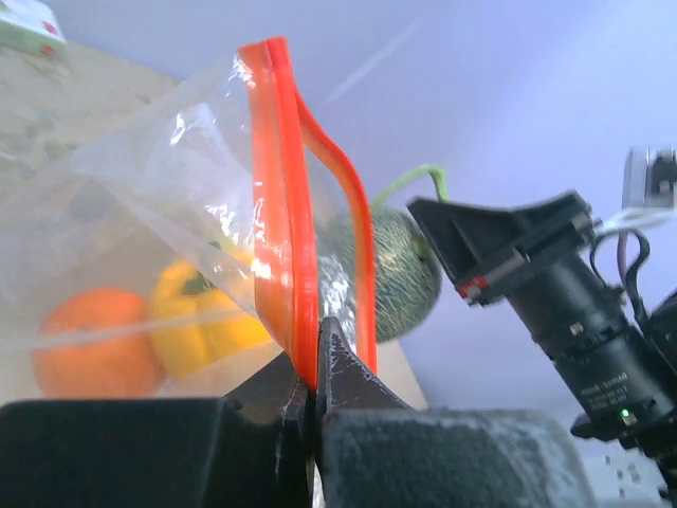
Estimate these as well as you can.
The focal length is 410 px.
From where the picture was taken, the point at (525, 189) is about 75 centimetres away.
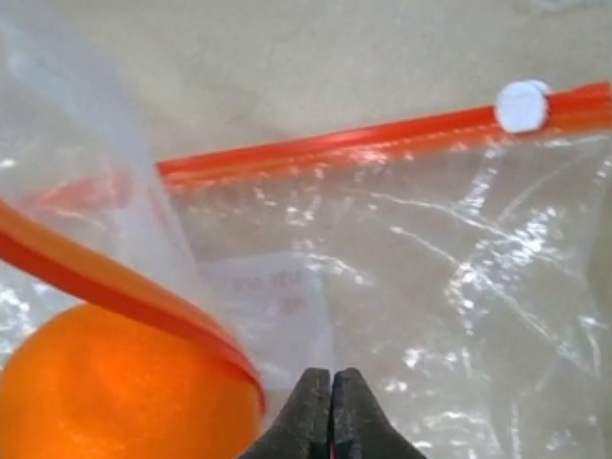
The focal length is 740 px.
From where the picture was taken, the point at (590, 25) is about 25 centimetres away.
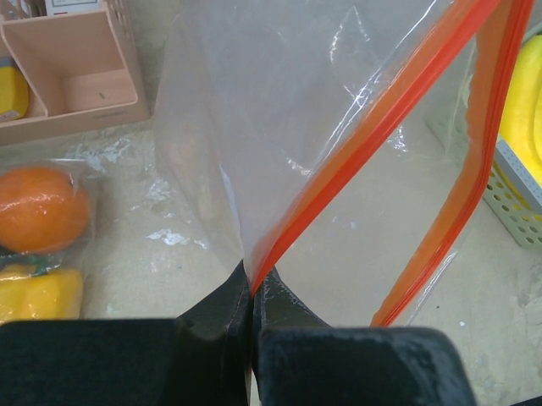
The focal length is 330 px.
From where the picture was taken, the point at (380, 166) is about 37 centimetres away.
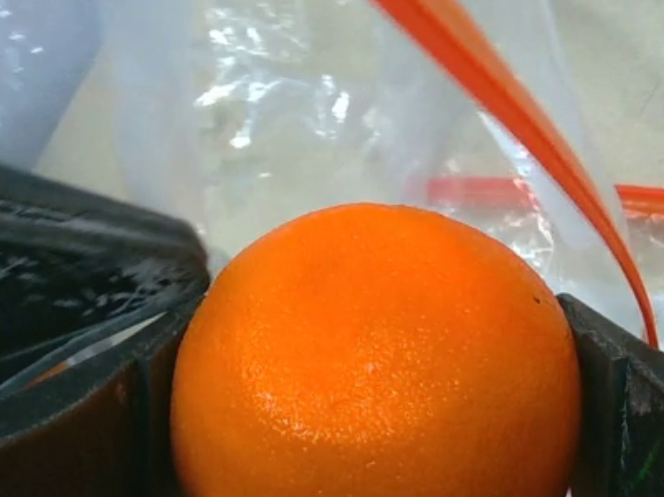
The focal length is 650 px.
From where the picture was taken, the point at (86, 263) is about 12 centimetres away.
